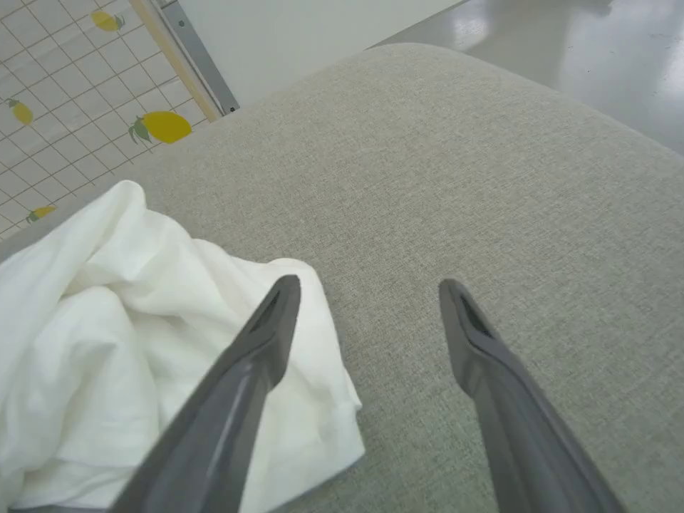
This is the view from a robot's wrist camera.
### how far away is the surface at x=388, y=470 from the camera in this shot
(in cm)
Roughly 13.1 cm.

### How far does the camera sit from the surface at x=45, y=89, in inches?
Roughly 25.8 in.

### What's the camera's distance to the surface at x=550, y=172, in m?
Roughly 0.197 m.

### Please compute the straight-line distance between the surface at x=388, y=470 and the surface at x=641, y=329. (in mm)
Roughly 119 mm.

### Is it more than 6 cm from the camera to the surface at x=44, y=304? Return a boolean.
True

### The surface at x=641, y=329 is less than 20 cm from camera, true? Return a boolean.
True

